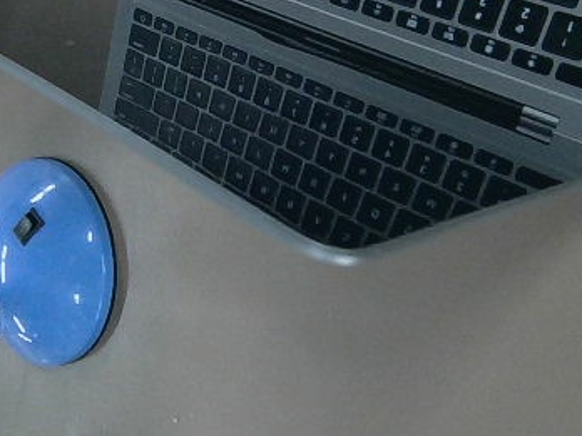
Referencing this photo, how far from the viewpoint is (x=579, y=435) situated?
32.8cm

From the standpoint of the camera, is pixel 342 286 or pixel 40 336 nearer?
pixel 342 286

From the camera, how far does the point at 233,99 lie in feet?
0.72

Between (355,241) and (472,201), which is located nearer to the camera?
(355,241)

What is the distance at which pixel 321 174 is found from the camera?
0.18m

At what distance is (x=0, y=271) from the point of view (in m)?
0.51

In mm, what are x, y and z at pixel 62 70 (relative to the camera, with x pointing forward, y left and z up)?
(191, 58, 37)

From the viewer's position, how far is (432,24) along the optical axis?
1.108 feet

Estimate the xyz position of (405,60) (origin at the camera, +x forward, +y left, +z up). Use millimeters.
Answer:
(348, -52, 71)

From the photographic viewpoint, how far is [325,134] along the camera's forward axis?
0.21 metres

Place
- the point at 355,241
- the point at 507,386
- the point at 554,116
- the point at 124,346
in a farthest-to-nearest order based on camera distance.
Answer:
1. the point at 124,346
2. the point at 507,386
3. the point at 554,116
4. the point at 355,241

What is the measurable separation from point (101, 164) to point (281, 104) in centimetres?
28.2

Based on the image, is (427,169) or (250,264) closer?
(427,169)

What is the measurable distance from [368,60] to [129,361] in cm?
24.8

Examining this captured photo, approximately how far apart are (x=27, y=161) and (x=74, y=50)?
12.79 inches

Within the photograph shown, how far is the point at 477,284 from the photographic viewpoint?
1.139 feet

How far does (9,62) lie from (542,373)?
0.25 metres

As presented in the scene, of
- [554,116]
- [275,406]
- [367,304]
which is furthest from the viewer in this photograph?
[275,406]

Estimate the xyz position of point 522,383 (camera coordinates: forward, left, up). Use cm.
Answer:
(34.0, -9.8, -7.0)

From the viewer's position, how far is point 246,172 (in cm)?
16.1

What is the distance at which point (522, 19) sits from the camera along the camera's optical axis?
31.5 cm

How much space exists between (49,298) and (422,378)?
0.25m

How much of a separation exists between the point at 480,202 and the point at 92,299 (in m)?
0.34
